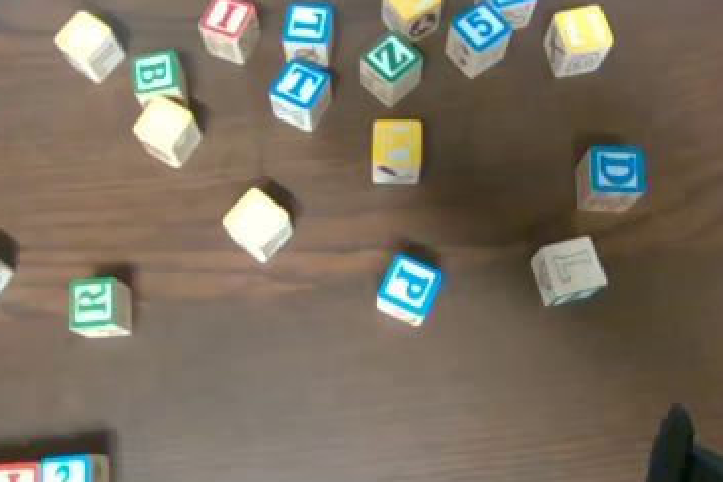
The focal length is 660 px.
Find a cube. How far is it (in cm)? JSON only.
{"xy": [570, 280], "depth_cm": 37.6}
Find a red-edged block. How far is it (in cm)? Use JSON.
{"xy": [17, 476], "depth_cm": 37.3}
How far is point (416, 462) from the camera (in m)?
0.386
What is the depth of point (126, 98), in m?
0.468
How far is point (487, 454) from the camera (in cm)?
38.3
